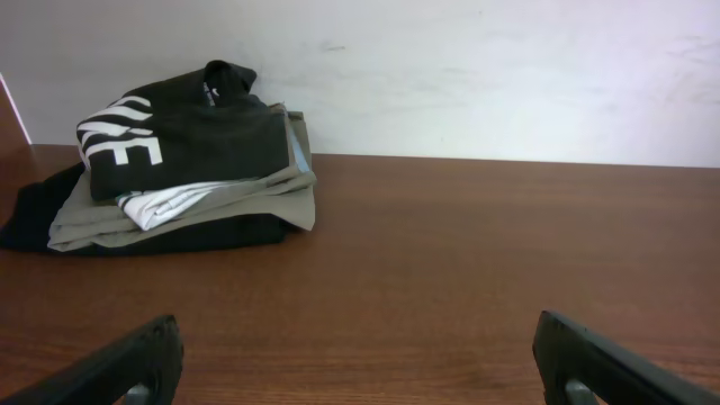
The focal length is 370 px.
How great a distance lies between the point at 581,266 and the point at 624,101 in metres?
0.354

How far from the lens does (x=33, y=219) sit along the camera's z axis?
1.311 feet

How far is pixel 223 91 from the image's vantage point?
1.650ft

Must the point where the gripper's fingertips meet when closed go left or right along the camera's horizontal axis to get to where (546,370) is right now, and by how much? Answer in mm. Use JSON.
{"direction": "right", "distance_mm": 47}

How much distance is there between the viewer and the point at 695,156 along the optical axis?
2.057ft

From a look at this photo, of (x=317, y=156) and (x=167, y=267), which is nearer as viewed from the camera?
(x=167, y=267)

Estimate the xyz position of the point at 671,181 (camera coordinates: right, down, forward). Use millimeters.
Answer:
(498, -35, 581)

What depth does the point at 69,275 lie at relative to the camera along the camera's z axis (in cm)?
34.6

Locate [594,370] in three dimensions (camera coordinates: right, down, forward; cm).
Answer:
(4.6, 3.3, 7.2)

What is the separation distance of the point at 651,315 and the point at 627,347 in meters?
0.057

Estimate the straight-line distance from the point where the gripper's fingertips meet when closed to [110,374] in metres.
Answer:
0.054

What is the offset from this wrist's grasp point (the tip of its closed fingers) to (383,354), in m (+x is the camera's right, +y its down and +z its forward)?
(0.018, 0.085, 0.190)

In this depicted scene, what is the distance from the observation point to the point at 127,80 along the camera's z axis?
56.0 cm

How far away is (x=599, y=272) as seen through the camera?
38.1 centimetres

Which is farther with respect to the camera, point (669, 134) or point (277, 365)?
point (669, 134)

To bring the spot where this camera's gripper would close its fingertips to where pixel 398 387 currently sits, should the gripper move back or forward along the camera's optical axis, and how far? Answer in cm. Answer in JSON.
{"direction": "forward", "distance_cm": 16.6}

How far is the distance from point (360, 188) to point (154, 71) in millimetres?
364

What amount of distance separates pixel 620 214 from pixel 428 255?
0.294 meters

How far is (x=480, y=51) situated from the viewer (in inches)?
21.46

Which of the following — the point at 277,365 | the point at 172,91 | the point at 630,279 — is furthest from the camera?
the point at 172,91

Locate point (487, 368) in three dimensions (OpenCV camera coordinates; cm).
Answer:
(9.6, 12.6, 27.8)

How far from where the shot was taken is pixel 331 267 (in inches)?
14.70

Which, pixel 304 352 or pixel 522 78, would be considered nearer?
pixel 304 352

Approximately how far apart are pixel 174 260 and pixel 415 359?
256 millimetres

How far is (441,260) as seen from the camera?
15.34 inches

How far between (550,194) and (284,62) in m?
0.442

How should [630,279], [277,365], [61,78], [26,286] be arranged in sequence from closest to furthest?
[277,365] < [26,286] < [630,279] < [61,78]
